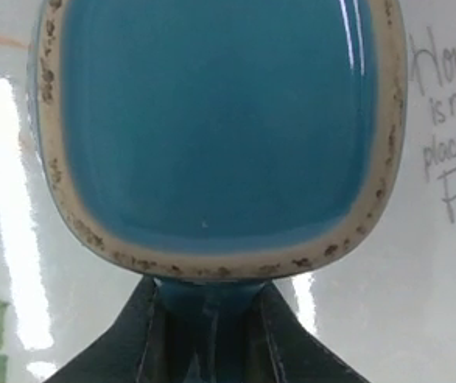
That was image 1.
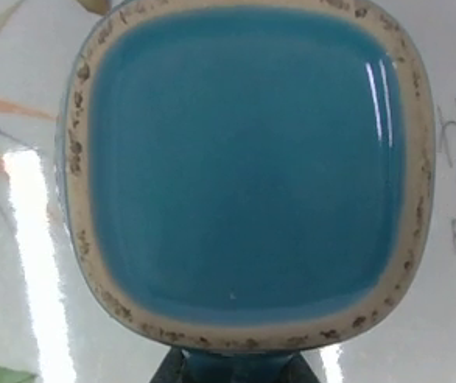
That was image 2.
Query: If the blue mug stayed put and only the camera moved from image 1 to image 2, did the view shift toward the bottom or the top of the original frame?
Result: the top
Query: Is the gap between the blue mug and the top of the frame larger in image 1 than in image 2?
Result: no
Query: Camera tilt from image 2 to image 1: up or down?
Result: down
